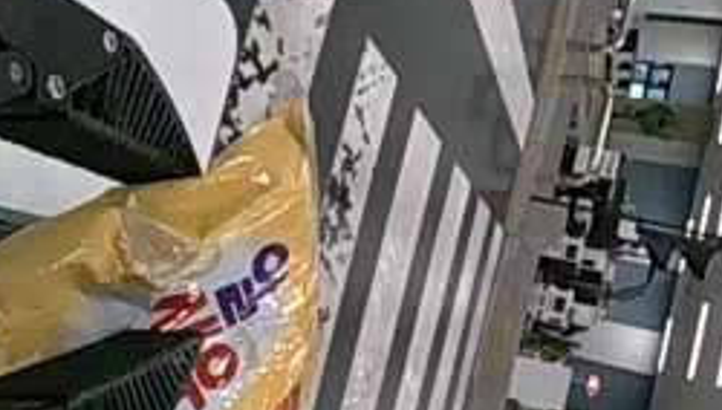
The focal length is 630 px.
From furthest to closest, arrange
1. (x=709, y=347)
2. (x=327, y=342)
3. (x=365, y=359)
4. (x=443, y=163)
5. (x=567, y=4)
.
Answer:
(x=709, y=347), (x=567, y=4), (x=443, y=163), (x=365, y=359), (x=327, y=342)

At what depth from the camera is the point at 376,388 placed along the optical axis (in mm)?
3394

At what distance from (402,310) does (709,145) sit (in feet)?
37.688

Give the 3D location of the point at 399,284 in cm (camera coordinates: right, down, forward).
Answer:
(22.1, 44.6, 345.7)

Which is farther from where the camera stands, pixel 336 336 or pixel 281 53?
pixel 336 336

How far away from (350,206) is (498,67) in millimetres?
2464

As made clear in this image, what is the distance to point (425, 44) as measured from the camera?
3130mm

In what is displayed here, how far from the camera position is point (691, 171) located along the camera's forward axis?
12966 mm

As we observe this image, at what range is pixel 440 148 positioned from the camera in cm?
368.0

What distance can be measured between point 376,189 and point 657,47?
12.871 meters

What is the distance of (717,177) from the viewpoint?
10832 millimetres

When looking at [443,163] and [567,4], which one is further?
[567,4]

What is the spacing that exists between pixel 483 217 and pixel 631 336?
955.6cm

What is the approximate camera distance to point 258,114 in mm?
1906

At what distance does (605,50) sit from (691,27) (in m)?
8.215

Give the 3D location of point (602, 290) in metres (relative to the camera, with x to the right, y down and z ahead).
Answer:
(3.756, 1.328, 9.476)

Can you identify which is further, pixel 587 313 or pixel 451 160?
pixel 587 313

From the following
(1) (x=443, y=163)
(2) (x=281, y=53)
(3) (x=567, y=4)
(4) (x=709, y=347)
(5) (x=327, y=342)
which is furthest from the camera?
(4) (x=709, y=347)

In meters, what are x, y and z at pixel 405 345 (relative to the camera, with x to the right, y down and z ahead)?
(0.276, 0.857, 3.756)

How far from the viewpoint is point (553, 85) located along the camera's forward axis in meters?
6.383

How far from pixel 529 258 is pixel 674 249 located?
1902 mm

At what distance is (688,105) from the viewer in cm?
1314.4

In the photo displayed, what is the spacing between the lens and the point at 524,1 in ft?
16.566
